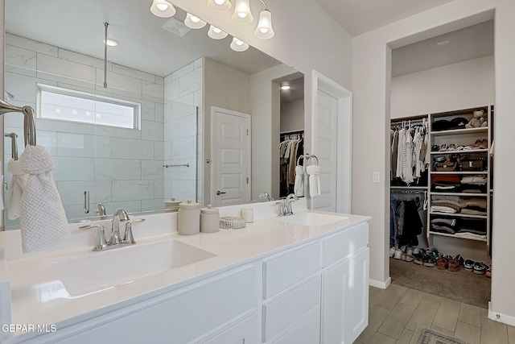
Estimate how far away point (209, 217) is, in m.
1.364
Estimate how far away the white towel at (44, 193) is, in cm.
62.8
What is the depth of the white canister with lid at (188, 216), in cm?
130.3
